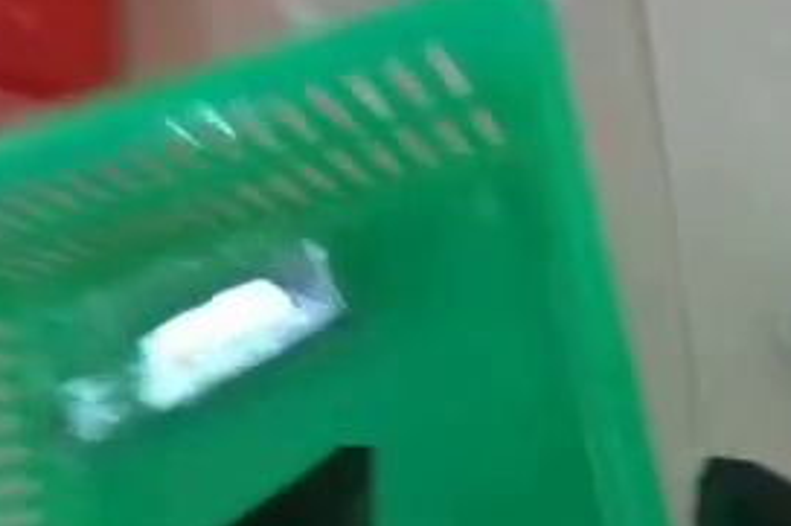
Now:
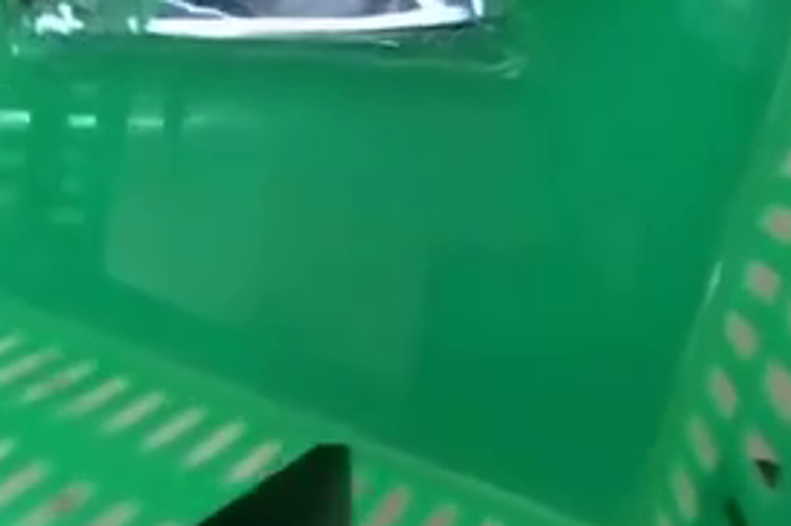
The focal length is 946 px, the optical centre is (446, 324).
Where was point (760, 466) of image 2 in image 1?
on the gripper
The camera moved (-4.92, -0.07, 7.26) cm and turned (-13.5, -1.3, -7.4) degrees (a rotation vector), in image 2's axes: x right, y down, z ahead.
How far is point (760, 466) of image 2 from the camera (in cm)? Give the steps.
Match in image 1: it moves with the camera, so can't triangulate
Depth: about 9.1 cm
